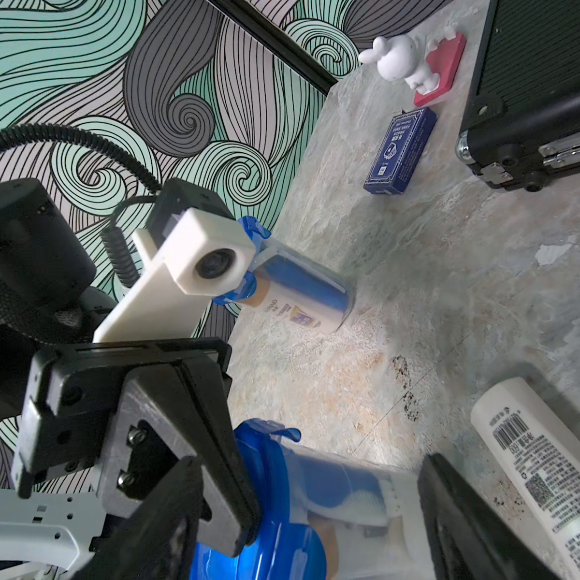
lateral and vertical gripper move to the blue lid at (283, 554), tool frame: Left by 1 cm, down by 5 cm.
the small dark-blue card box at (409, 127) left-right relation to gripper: Right.
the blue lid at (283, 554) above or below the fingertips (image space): Below.
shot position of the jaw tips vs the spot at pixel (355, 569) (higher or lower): Higher.
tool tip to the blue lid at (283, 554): 6 cm.
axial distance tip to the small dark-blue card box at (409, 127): 35 cm.
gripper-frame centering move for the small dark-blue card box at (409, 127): Right by 12 cm, up by 7 cm.
